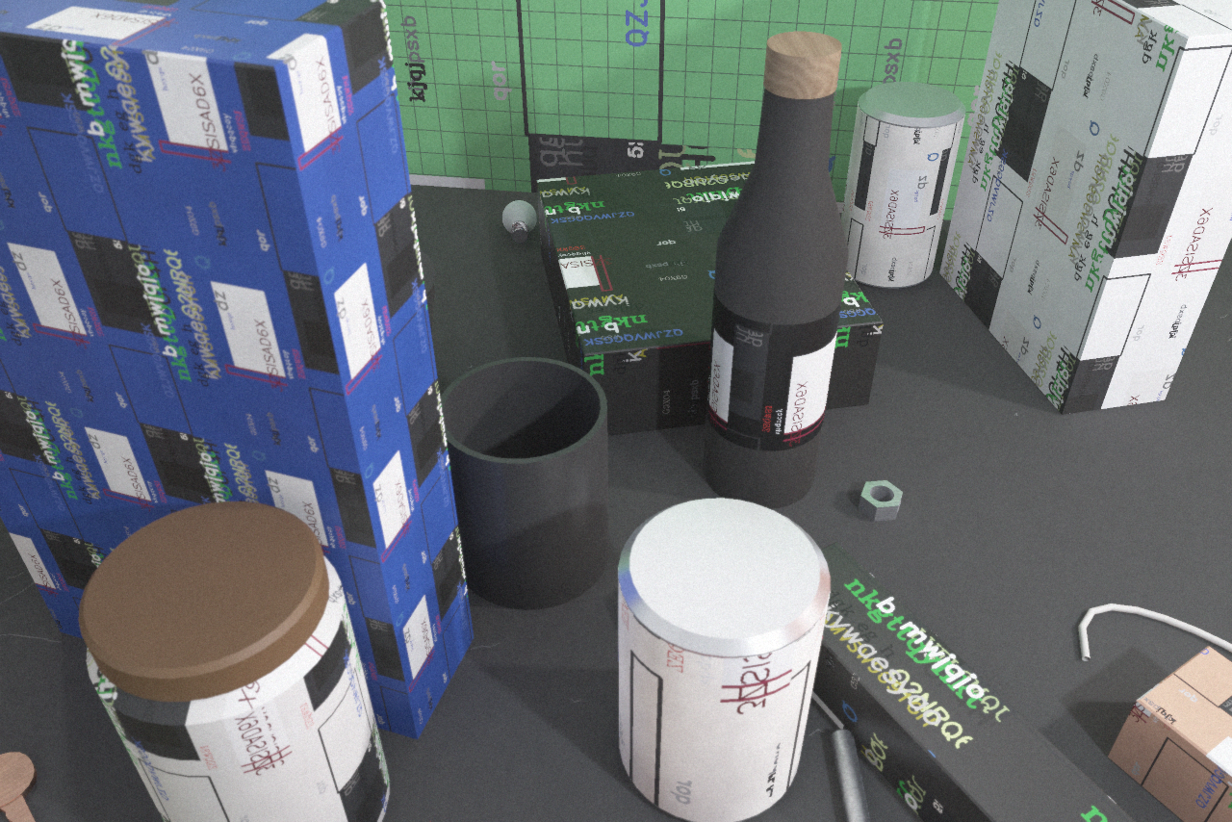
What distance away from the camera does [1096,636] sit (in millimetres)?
476

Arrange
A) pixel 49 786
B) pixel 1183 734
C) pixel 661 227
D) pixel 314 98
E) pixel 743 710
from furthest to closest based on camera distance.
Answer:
pixel 661 227
pixel 49 786
pixel 1183 734
pixel 743 710
pixel 314 98

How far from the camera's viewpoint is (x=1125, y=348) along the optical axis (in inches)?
22.75

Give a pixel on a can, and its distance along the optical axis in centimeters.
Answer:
(717,655), 33.8 centimeters

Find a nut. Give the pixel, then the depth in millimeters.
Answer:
[880,494], 544 millimeters

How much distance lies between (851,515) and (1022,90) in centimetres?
26.8

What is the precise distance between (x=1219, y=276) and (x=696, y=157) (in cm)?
37.6

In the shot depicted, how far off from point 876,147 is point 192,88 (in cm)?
47.4

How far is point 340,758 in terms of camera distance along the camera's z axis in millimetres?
356

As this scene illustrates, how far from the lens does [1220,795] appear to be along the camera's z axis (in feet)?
1.26

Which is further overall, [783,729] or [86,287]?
[783,729]

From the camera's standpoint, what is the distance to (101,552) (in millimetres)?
426

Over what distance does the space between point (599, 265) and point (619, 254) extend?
0.68 inches

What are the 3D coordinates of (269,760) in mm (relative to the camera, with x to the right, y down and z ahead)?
(-109, 110, 329)

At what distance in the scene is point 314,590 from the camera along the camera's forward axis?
0.32 metres

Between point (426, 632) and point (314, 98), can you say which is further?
point (426, 632)

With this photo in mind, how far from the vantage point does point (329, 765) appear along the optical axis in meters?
0.35

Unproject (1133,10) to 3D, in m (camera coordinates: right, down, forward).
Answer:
(0.247, -0.191, 0.498)

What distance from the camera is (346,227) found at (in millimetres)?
303
